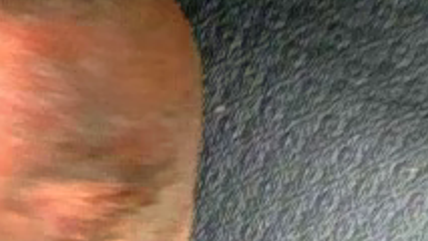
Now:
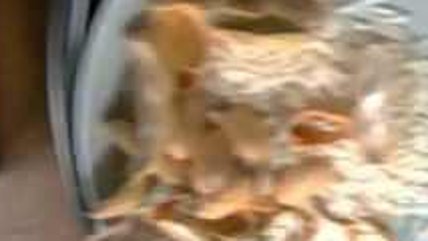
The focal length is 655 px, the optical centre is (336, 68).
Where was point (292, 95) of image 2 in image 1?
out of view
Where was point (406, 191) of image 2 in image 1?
out of view
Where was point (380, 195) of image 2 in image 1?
out of view
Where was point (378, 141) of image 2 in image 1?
out of view
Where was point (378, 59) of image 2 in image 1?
out of view
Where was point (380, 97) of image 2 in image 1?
out of view
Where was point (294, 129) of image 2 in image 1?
out of view
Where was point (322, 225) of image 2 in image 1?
out of view
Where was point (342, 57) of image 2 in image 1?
out of view
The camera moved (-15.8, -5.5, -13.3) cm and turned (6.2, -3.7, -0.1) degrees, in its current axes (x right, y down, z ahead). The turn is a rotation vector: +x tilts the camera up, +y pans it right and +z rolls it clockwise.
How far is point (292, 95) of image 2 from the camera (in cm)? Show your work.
Same point in image 1: out of view, so can't triangulate
Depth ≈ 18.4 cm
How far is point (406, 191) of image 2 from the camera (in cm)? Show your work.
Same point in image 1: out of view, so can't triangulate
Depth ≈ 20.9 cm
